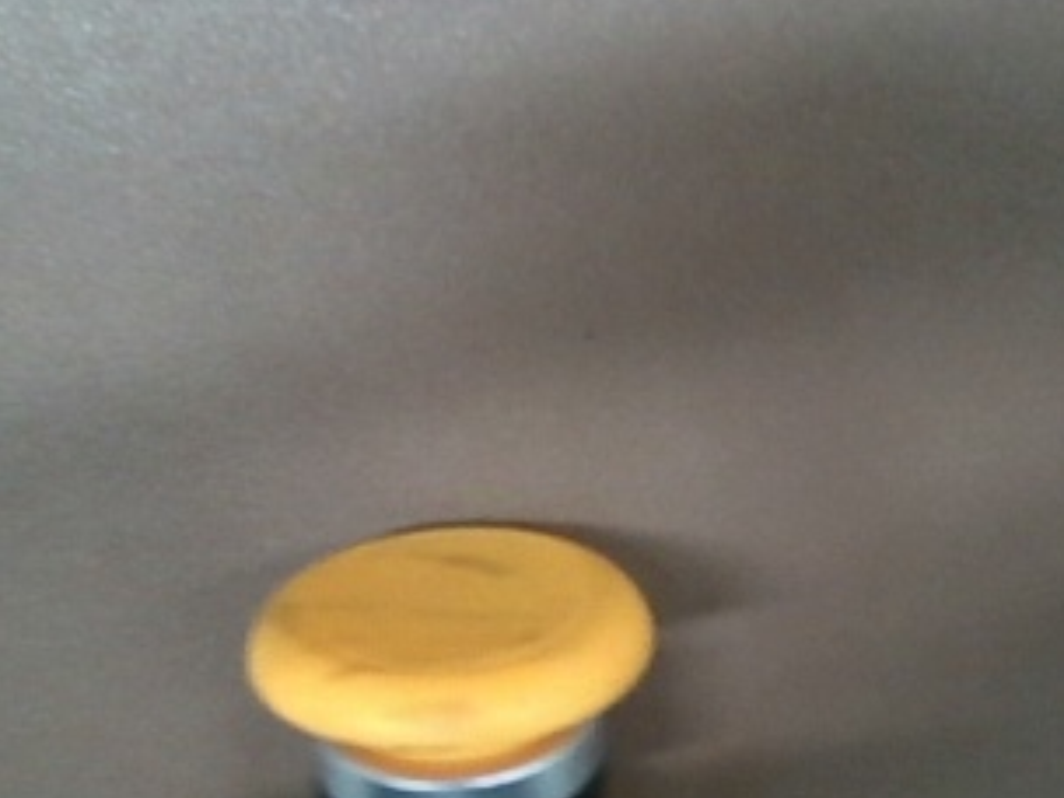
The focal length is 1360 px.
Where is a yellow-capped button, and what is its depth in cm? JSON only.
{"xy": [439, 652], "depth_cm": 12.2}
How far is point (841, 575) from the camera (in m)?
0.148
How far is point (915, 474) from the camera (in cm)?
14.3
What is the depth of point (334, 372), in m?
0.145
